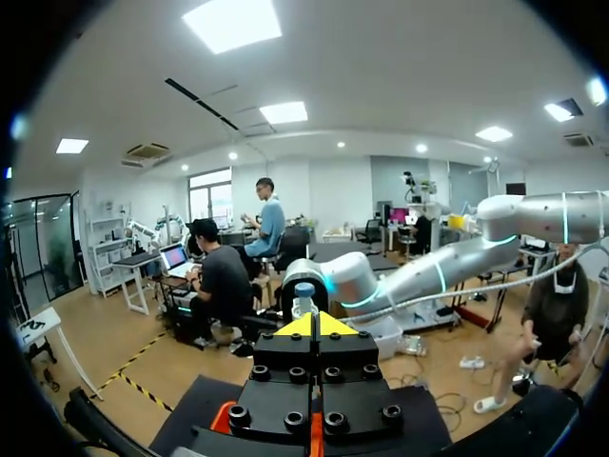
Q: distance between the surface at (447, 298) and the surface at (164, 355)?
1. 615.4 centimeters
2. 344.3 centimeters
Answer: 2
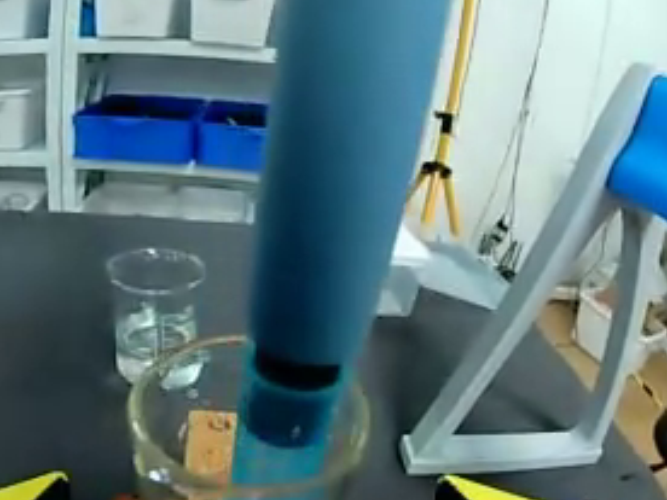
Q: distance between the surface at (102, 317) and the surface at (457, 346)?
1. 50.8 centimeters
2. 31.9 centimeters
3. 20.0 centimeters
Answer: 2
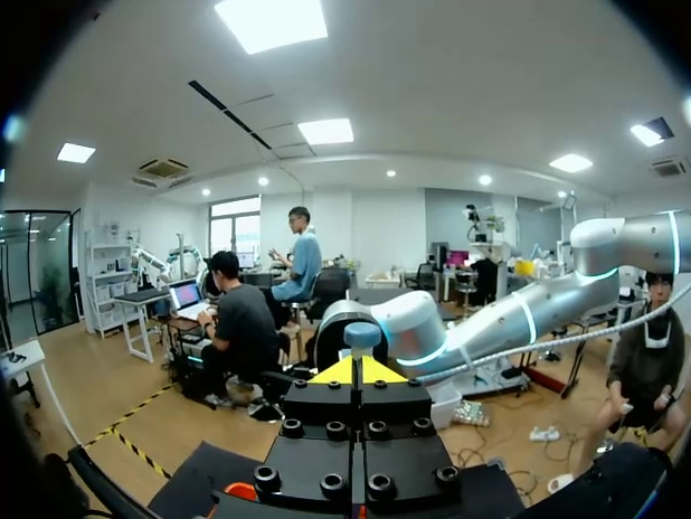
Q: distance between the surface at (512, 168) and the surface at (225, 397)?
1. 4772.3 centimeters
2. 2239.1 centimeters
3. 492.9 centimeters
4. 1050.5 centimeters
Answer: 3
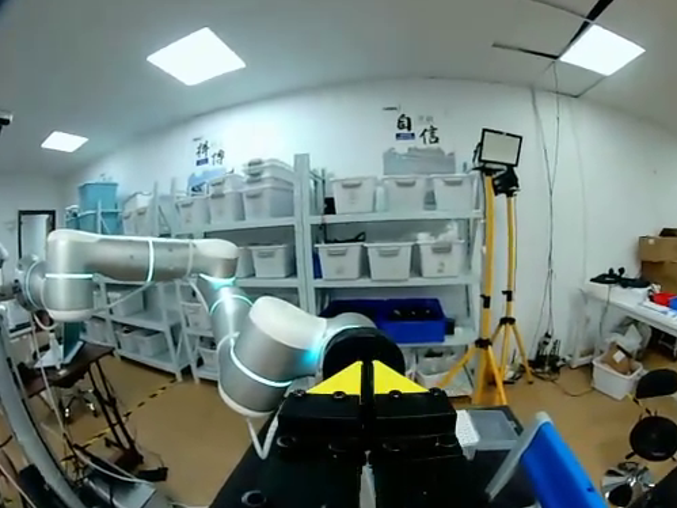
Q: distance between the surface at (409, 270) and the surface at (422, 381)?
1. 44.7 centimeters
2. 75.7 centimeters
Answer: 2
